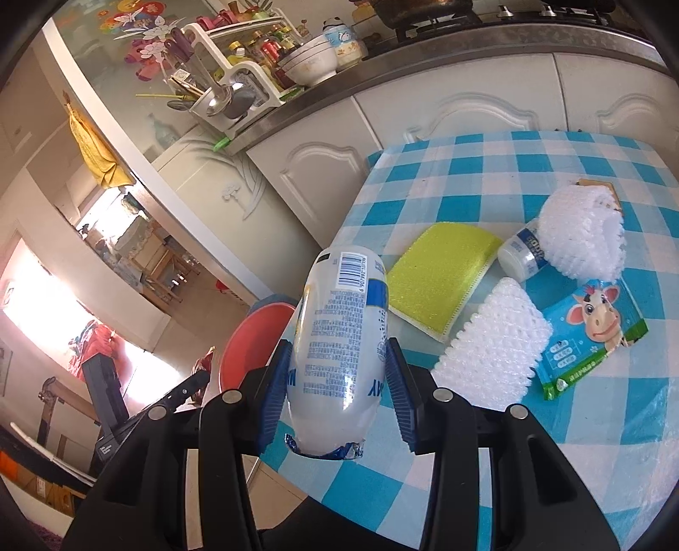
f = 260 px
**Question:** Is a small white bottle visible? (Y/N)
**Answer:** Y

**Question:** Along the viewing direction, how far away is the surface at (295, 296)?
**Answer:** 101.3 cm

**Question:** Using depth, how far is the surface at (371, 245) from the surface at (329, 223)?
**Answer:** 51.9 cm

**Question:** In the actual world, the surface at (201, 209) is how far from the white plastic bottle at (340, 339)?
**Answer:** 77.4 cm

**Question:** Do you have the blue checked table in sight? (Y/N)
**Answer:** Y

